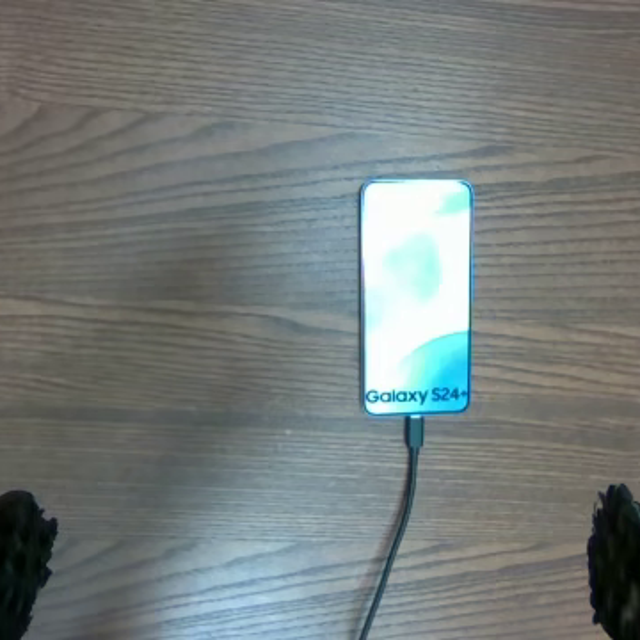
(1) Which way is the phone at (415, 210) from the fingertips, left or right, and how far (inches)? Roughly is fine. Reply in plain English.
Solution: The TCP must translate sideways to align with the phone, by 2 inches right.
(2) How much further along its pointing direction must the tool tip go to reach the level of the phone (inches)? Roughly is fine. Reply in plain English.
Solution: The gripper's remaining advance to be level with the phone is 12 inches.
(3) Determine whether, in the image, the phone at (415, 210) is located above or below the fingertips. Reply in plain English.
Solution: In the image, the phone at (415, 210) is above the fingertips.
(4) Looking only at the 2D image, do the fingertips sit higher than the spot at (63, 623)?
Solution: Yes.
